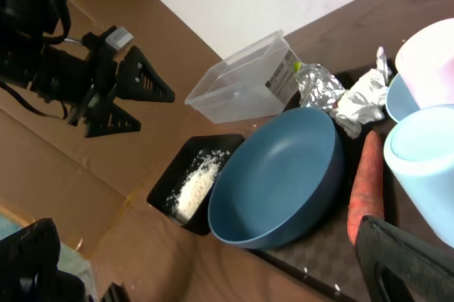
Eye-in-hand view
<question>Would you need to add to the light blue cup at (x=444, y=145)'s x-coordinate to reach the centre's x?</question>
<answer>no</answer>
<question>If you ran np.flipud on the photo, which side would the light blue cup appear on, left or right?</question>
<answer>right</answer>
